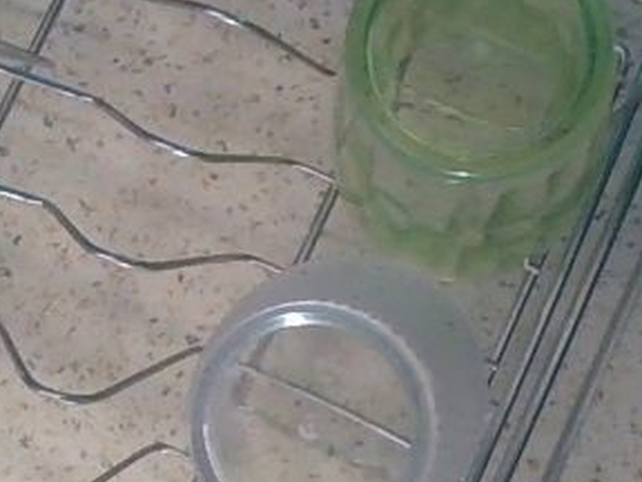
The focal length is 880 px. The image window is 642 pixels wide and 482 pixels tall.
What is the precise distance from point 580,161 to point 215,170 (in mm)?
143

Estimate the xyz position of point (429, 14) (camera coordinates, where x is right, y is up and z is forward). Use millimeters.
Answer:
(22, 46, 184)

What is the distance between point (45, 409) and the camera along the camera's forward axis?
286 mm

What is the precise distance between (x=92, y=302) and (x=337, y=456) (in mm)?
96

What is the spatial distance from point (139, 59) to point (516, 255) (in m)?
0.155

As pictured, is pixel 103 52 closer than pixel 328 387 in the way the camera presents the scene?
No

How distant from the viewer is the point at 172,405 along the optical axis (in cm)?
28.0

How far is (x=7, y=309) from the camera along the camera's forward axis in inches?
11.66

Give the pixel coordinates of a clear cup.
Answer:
(342, 400)

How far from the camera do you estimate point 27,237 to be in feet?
0.987

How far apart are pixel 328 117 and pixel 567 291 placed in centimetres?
9.6

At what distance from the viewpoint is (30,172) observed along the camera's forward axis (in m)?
0.306

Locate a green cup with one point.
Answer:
(480, 99)

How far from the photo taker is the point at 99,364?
0.287 m

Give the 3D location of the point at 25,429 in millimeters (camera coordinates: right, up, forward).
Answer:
(-97, -62, 286)

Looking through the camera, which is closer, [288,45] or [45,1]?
[288,45]

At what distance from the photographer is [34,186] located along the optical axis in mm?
305

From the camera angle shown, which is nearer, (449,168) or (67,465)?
(449,168)

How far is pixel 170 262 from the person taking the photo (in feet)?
0.953
